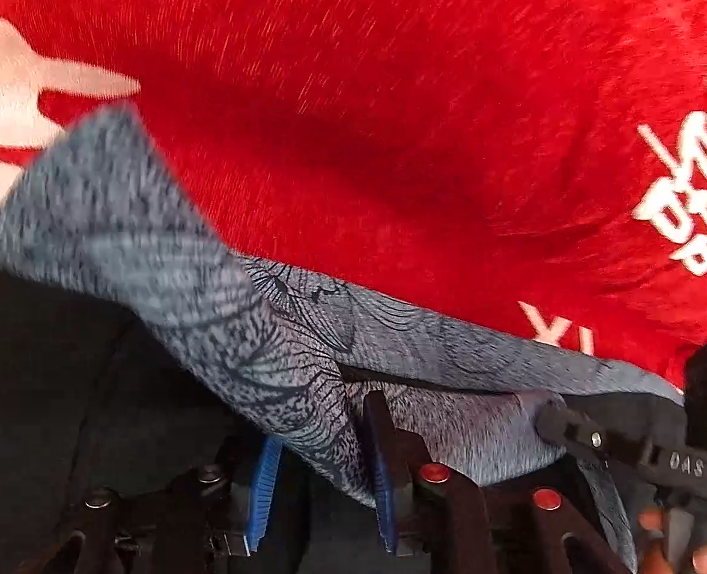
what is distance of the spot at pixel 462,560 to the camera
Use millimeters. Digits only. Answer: 55
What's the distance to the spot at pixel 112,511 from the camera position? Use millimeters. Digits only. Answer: 65
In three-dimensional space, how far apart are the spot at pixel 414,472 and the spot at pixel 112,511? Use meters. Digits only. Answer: 0.080
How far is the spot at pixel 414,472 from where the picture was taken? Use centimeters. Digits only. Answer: 8.8
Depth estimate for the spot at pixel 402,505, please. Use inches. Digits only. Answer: 3.1
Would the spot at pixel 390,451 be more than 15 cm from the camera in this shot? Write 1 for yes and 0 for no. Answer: 0
